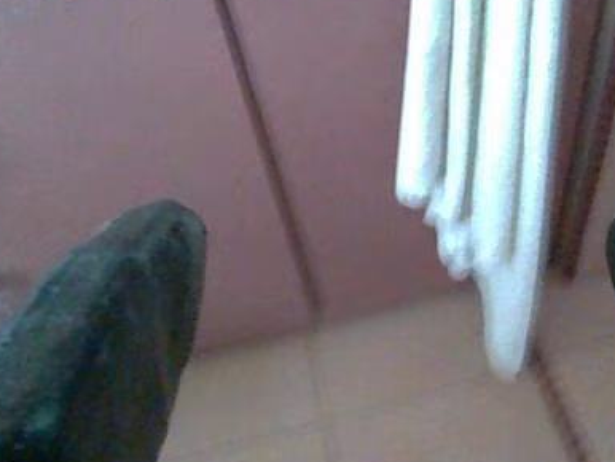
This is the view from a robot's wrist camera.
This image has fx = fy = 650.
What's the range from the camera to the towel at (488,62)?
Looks like 45.9 cm.
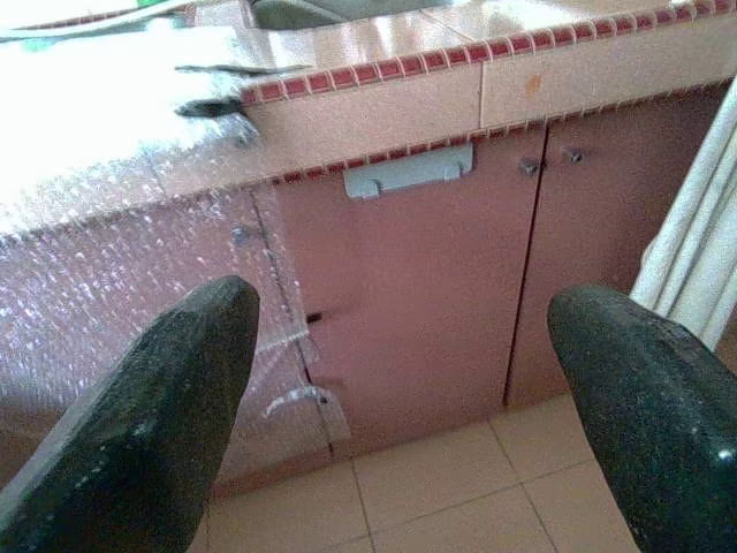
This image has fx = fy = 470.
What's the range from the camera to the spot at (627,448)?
Looks like 7.2 cm.
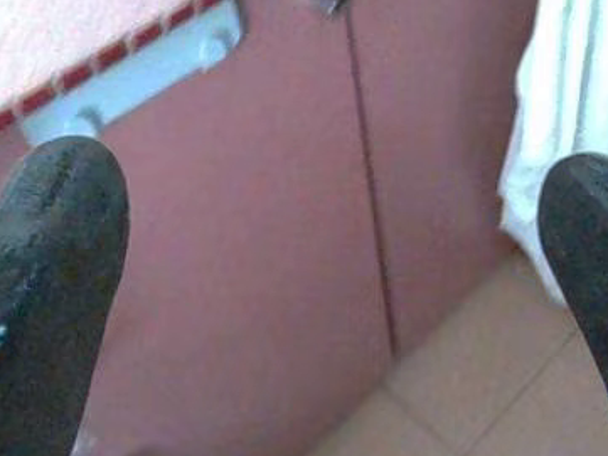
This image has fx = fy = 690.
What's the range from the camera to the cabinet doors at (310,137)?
Looks like 53.5 cm.
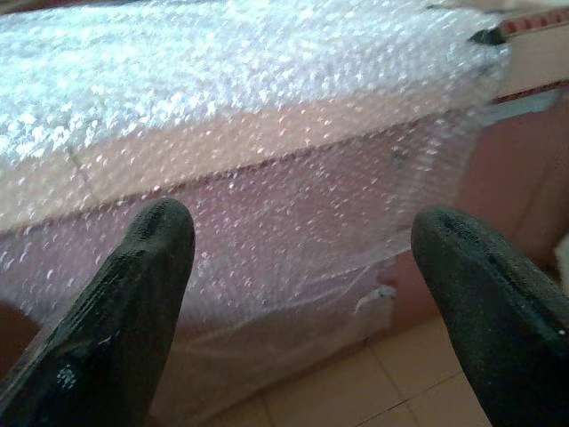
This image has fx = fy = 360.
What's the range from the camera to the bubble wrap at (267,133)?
Looks like 26.4 cm.
